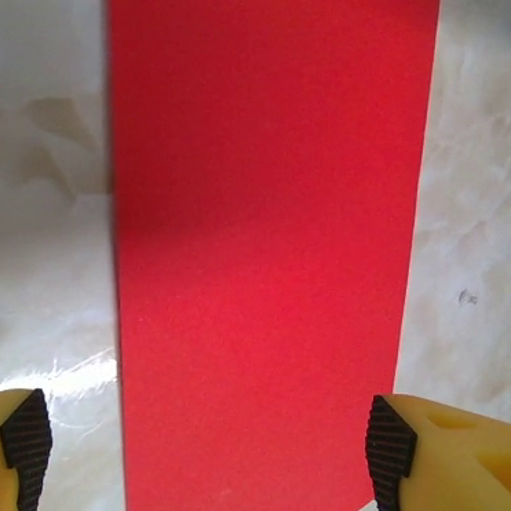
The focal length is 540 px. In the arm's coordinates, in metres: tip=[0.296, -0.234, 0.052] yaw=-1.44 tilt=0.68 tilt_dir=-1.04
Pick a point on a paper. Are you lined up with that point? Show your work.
Paper: pixel (269, 188)
Spot straight below the gripper: (107, 341)
Gap right in the picture ≈ 0.047 m
Gap up in the picture ≈ 0.032 m
Picture right, in the arm's axes = (cos(yaw), sin(yaw)) = (cos(-1.44), sin(-1.44)) = (0.130, -0.991)
Picture up, in the arm's axes = (-sin(yaw), cos(yaw)) = (0.991, 0.130)
Move = gap right × picture right + gap up × picture up = 0.047 × (0.130, -0.991) + 0.032 × (0.991, 0.130) = (0.038, -0.042) m
New position = tip + move = (0.296, -0.234) + (0.038, -0.042) = (0.334, -0.276) m
Length of the move = √(0.038² + (-0.042)²) = 0.057 m
Lined up (within 0.02 m)? 0.057 ≥ 0.02, so no
